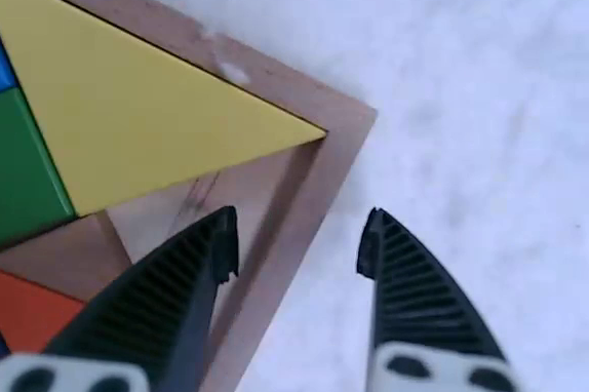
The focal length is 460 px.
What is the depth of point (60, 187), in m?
0.12
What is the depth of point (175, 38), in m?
0.12
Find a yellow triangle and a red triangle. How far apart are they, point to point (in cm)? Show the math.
Yellow triangle: pixel (133, 121), depth: about 12.1 cm
Red triangle: pixel (29, 313), depth: about 13.1 cm
Difference in the image plane: about 6.2 cm
Depth difference = 13.1 - 12.1 = 1.0 cm
Total distance = sqrt(difference in the image plane^2 + depth difference^2) = sqrt(6.2^2 + 1.0^2) = 6.3 cm
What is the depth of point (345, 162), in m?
0.12
